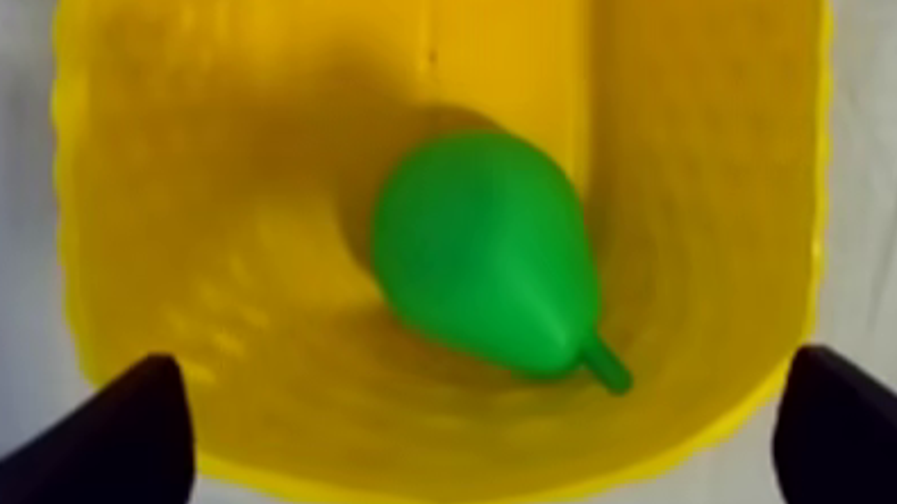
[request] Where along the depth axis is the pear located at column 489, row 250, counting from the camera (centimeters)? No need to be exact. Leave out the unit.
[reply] 25
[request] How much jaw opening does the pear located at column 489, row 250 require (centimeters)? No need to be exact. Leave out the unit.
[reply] 6
